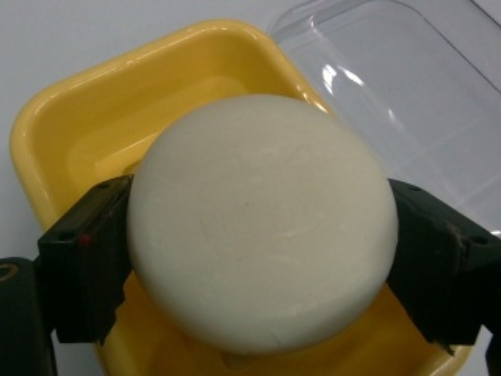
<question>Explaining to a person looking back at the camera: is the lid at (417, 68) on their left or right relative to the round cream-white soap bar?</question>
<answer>left</answer>
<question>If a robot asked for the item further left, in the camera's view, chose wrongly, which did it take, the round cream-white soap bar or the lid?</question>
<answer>the lid</answer>
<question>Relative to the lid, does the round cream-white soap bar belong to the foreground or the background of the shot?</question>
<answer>the foreground</answer>
